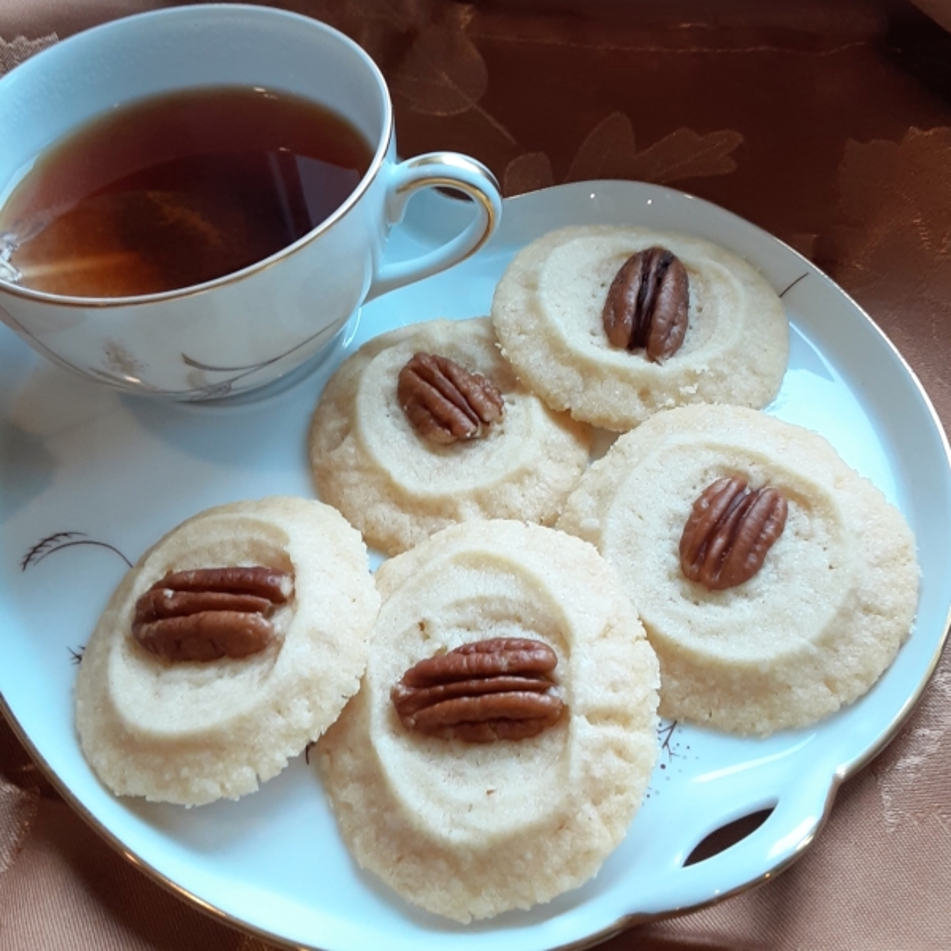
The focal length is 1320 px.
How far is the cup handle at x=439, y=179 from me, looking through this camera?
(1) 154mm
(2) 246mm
(2) 246mm
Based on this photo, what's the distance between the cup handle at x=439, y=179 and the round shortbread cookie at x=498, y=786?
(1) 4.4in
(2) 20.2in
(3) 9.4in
(1) 4.4in
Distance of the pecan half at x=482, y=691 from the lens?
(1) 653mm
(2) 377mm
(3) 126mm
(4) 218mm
(4) 218mm
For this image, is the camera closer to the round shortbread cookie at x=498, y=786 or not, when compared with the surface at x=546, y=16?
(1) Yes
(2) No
(1) Yes
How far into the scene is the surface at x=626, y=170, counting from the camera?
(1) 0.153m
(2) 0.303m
(2) 0.303m
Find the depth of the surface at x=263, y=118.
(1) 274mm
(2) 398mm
(1) 274mm
